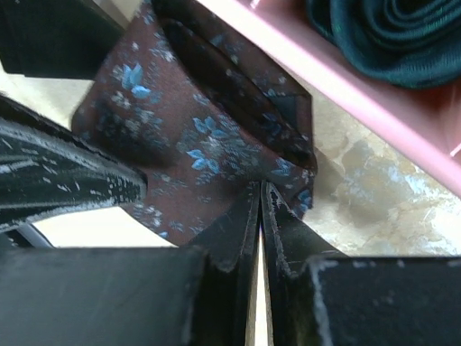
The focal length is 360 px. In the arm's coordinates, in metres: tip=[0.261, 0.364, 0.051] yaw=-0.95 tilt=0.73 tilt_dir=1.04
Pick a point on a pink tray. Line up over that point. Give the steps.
Pink tray: pixel (450, 127)
Spot straight below the gripper: (284, 166)
Offset right in the image ≈ 0.064 m
Offset up in the image ≈ 0.035 m
Image right, in the arm's axes = (cos(yaw), sin(yaw)) = (cos(-0.95), sin(-0.95)) = (0.582, -0.813)
Image up, in the arm's axes = (-sin(yaw), cos(yaw)) = (0.813, 0.582)
Move = offset right × image right + offset up × image up = 0.064 × (0.582, -0.813) + 0.035 × (0.813, 0.582) = (0.066, -0.032) m
Goal = tip + move = (0.261, 0.364) + (0.066, -0.032) = (0.327, 0.332) m
Length of the move = √(0.066² + (-0.032)²) = 0.073 m
Lined up before the move (within 0.02 m)? 0.073 ≥ 0.02, so no
